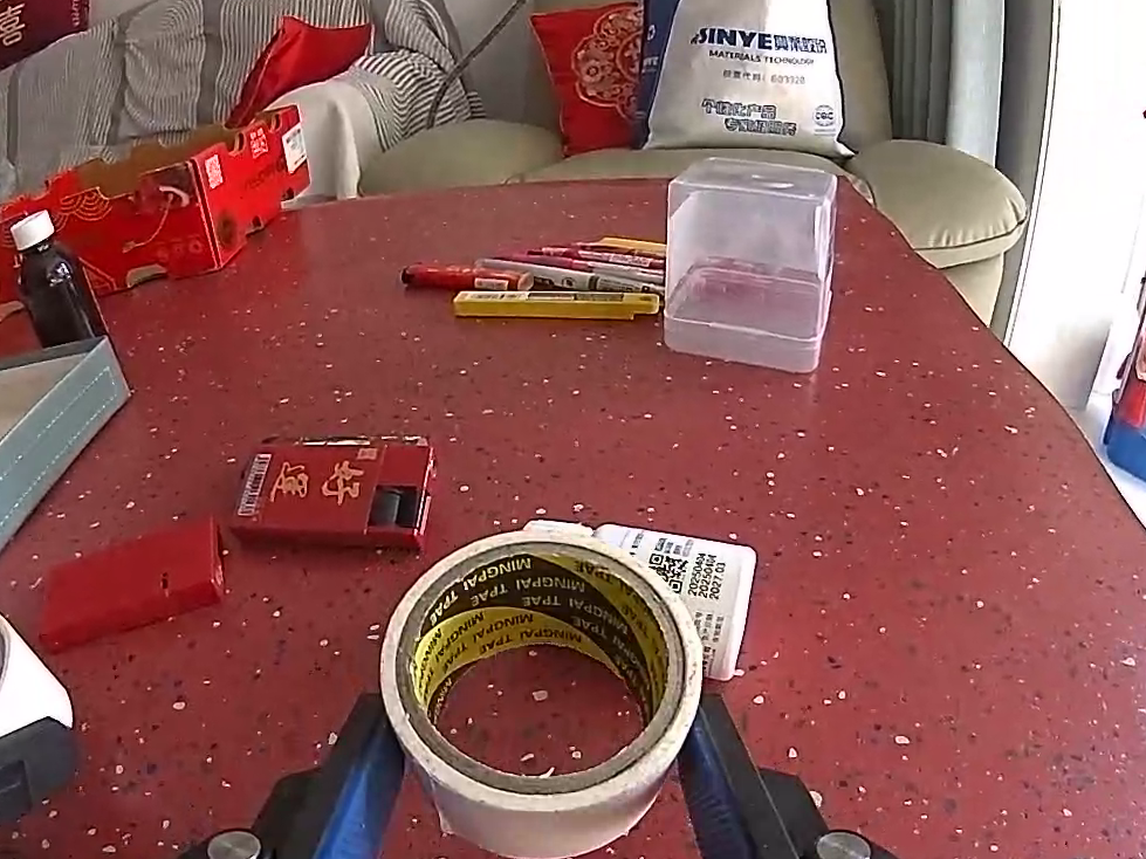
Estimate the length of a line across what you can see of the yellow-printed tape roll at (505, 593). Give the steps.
True span ≈ 4.7 cm
Opposite edges: (411, 760), (690, 615)
Span in pixels = √((690 - 411)² + (760 - 615)²) = 314 px
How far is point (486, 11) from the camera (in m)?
1.515
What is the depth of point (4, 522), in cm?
23.7
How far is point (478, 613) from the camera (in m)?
0.121
